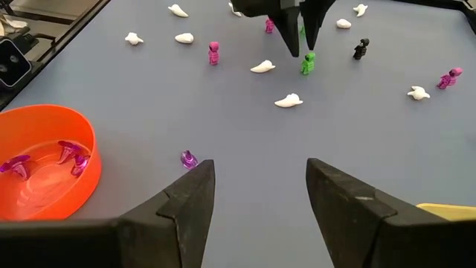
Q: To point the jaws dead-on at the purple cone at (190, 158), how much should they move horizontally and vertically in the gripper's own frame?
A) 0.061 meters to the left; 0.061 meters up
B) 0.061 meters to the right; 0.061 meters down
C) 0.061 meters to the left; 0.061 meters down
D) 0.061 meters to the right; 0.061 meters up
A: C
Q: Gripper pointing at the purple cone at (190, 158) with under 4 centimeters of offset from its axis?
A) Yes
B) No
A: B
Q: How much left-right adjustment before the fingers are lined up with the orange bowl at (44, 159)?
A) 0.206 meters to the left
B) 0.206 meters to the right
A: A
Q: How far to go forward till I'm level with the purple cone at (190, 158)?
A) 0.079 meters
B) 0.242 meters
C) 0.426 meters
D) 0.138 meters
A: D
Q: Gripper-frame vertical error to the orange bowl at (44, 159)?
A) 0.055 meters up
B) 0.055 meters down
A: B
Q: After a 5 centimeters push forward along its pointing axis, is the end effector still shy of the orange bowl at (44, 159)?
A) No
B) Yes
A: B
